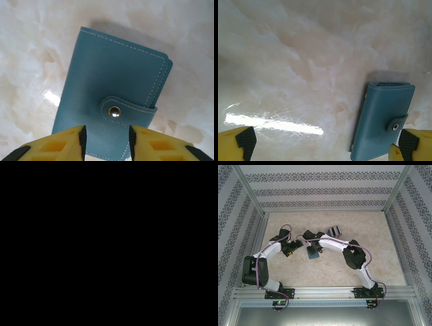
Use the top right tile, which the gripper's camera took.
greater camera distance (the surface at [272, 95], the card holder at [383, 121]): the card holder at [383, 121]
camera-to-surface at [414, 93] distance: 8.8 inches
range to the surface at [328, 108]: 6.4 inches
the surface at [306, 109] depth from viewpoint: 5.9 inches
